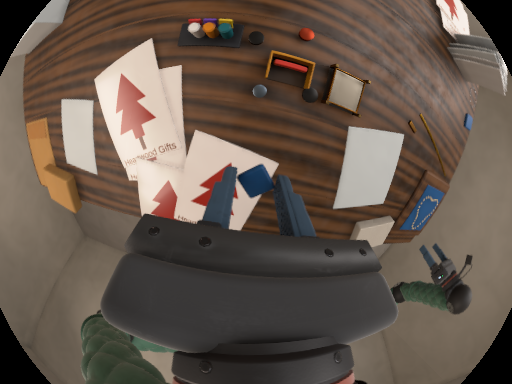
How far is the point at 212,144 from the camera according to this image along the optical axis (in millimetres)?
380

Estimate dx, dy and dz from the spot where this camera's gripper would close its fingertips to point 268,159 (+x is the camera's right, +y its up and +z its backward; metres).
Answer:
(0.031, 0.069, -0.254)

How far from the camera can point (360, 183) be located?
44.7cm

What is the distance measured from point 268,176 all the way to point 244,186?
0.023 m

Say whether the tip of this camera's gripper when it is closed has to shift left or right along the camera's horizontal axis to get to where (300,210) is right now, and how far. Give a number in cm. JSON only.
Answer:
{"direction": "right", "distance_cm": 2.9}

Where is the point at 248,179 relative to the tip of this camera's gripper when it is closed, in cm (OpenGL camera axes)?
(-0.6, 0.0, 1.0)

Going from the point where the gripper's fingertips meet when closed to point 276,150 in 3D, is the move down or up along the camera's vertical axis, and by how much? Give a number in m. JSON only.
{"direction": "up", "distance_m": 0.089}

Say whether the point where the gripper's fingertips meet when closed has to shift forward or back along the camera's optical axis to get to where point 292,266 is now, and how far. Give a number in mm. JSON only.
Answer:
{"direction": "back", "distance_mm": 96}

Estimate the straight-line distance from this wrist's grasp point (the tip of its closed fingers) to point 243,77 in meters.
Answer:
0.278

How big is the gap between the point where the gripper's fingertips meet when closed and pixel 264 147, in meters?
0.259

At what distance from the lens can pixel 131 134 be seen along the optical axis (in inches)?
13.68

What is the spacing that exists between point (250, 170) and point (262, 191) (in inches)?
0.88

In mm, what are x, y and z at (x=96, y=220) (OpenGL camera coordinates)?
(-2201, -393, -1574)

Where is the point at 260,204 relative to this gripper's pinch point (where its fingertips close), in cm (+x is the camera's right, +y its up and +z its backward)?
(1.3, -4.7, -33.3)

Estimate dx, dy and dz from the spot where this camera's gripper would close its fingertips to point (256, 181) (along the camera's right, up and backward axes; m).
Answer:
(0.001, -0.002, 0.008)

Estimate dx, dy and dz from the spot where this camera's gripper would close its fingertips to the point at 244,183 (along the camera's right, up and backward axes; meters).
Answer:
(-0.010, -0.003, 0.007)

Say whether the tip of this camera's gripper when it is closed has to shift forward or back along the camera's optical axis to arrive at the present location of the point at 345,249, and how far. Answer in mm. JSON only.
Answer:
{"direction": "back", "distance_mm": 86}

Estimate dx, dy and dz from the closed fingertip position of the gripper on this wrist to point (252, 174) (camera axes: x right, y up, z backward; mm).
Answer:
(-3, 4, 12)

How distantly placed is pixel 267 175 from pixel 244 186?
0.022 metres

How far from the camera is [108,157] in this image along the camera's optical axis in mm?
381
